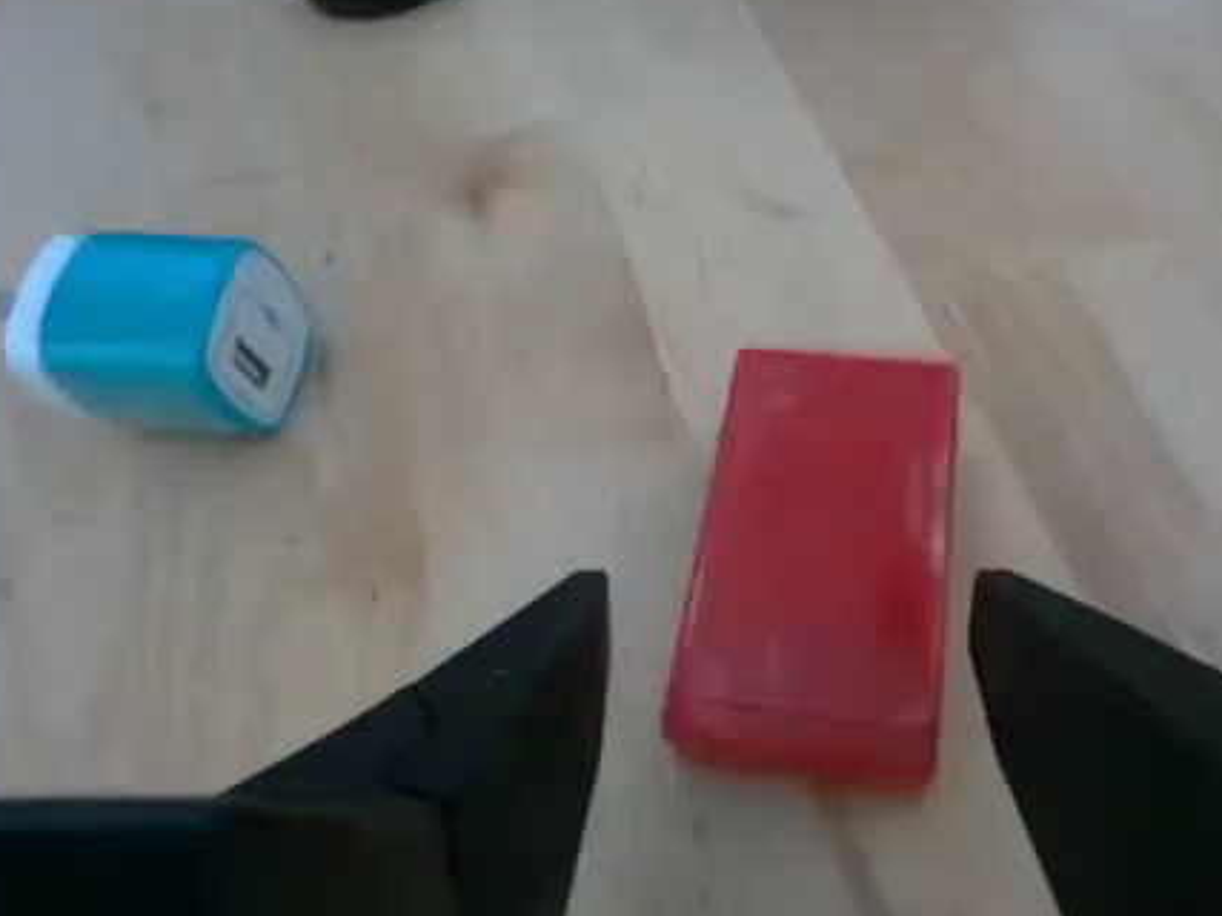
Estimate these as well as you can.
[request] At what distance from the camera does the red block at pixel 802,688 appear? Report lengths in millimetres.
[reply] approx. 108 mm
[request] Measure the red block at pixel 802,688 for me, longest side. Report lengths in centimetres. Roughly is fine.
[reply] approx. 6 cm
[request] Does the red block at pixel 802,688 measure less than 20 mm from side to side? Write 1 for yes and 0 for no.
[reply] 0
